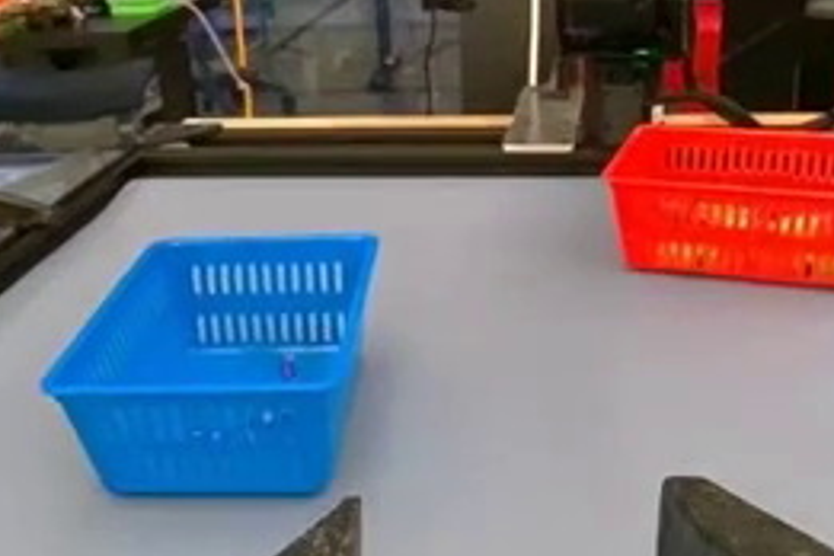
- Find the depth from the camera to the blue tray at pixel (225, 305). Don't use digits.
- fifty-one centimetres
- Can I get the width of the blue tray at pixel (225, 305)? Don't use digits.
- twelve centimetres
